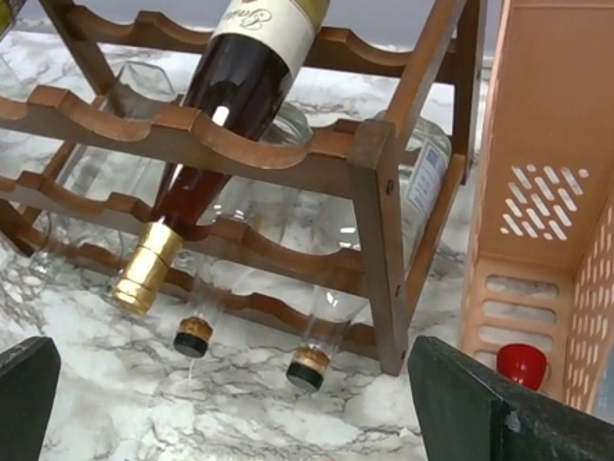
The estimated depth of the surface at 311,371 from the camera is 449 mm.
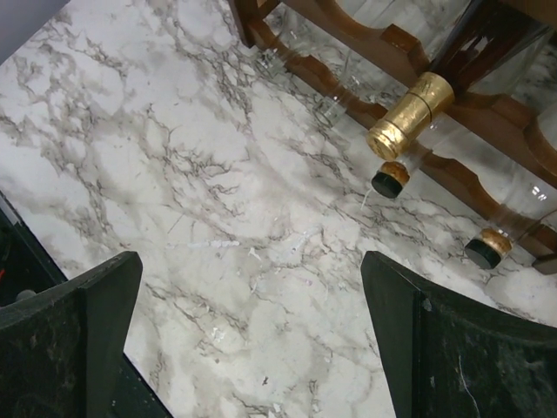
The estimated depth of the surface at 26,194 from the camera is 476 mm.
